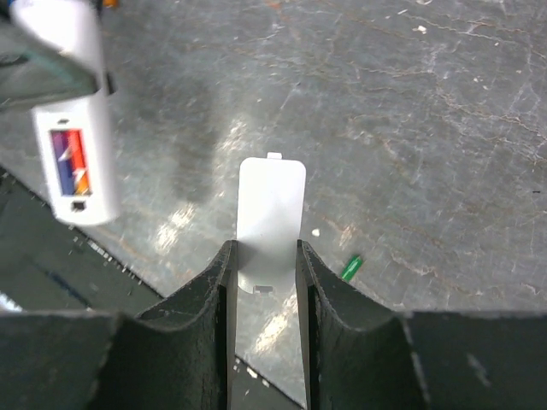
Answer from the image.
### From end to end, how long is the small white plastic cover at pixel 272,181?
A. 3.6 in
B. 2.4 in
B

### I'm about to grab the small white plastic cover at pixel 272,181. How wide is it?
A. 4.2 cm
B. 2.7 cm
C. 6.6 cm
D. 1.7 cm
B

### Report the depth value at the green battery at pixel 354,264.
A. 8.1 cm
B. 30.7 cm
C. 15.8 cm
B

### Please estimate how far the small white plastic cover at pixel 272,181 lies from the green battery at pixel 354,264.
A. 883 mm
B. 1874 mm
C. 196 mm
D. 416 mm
C

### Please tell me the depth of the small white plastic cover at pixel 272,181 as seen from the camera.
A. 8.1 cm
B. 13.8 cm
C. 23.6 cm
B

